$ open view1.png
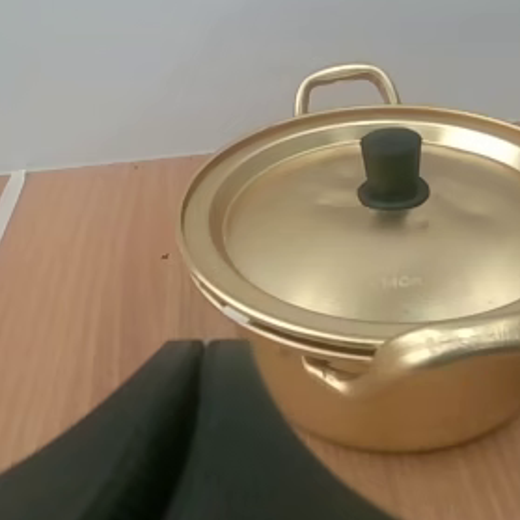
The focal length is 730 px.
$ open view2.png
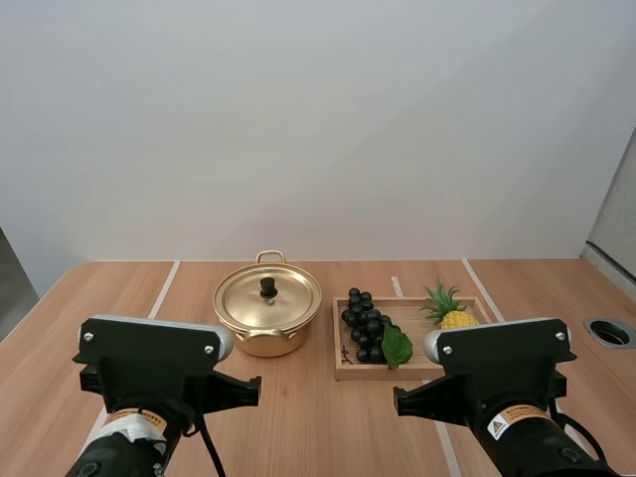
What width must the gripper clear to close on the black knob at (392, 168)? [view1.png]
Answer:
around 2.1 centimeters
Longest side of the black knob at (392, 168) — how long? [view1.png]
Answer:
around 3.2 centimeters
